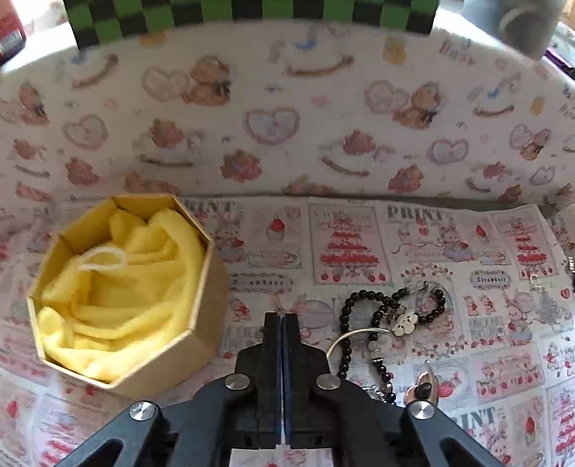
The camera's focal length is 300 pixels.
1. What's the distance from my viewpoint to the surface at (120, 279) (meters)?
0.164
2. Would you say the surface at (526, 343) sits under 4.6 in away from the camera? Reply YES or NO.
NO
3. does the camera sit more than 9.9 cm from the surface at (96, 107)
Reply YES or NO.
YES
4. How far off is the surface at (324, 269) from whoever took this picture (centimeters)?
20.0
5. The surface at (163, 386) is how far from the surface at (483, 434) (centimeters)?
19.6
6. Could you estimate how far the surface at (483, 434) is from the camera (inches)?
5.0
